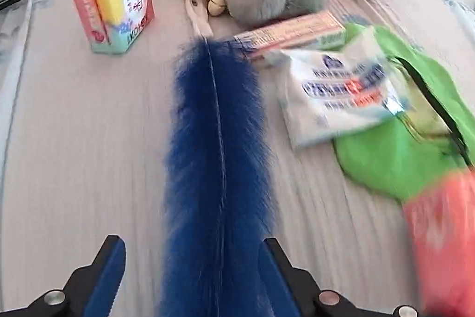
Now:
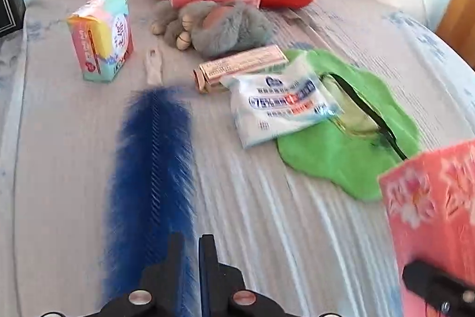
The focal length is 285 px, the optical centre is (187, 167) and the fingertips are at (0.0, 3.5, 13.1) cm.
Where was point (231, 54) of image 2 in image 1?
[275, 22]
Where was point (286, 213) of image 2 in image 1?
[341, 240]
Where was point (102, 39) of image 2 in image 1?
[110, 2]
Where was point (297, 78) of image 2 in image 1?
[362, 59]
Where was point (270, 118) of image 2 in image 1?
[329, 111]
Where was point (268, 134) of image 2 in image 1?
[326, 132]
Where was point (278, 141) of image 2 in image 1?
[337, 142]
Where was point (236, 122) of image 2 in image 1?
[284, 112]
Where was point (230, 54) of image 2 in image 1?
[273, 23]
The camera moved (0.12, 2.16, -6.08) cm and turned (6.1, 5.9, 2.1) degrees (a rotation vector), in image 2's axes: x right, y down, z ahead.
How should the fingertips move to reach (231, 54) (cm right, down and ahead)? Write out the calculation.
Same point in image 1: (275, 22)
Lens distortion: too large to triangulate
Depth ≈ 30.1 cm
Right of the camera ≈ 4.9 cm
Down from the camera ≈ -12.8 cm
Offset = (right, down, depth) − fingertips = (4.9, -12.8, 30.1) − (0.0, 3.5, 13.1) = (4.9, -16.3, 17.0) cm
Between the fingers? no
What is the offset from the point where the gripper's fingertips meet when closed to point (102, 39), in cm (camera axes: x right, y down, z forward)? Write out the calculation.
Same point in image 1: (110, 2)
Lens distortion: noticeable, but triangulation still works here
Without the rotation = (110, 2) rotated by (-6.1, -5.9, -2.1) degrees = (77, 39)
Parallax in x = 77 − 102 = -25 px
Pixels from centre = 77 − 187 = -110 px
Depth = (focal length × move right − pixels from centre × move ahead) ÷ parallax = (285 × 0.12 − (-110) × (-6.08)) ÷ (-25) = (34.2 − 668.8) ÷ (-25) = -634.6 ÷ (-25) = 25.4 cm
Right of the camera ≈ -8.5 cm
Down from the camera ≈ -12.7 cm
Offset = (right, down, depth) − fingertips = (-8.5, -12.7, 25.4) − (0.0, 3.5, 13.1) = (-8.5, -16.2, 12.3) cm
Between the fingers? no
